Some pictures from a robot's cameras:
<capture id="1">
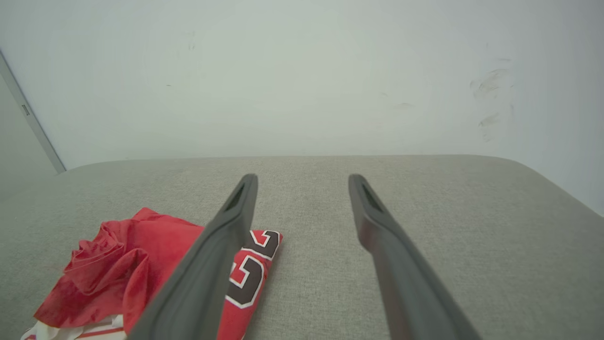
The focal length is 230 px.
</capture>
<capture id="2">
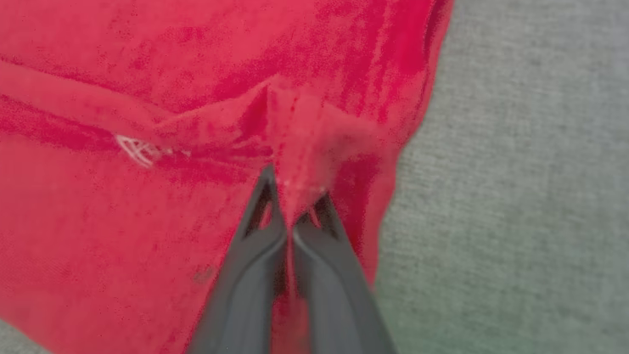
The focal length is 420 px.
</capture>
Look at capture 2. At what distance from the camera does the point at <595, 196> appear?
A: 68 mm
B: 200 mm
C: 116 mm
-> C
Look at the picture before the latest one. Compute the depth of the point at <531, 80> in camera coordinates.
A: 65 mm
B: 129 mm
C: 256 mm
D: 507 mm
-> D
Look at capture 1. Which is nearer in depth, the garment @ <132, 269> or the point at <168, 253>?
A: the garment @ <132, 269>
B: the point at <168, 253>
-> A
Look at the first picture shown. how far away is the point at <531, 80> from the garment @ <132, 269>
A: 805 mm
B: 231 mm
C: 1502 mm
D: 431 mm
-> A
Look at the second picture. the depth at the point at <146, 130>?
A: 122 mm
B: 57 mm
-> A
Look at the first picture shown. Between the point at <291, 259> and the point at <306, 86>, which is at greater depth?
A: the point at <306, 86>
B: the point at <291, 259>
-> A
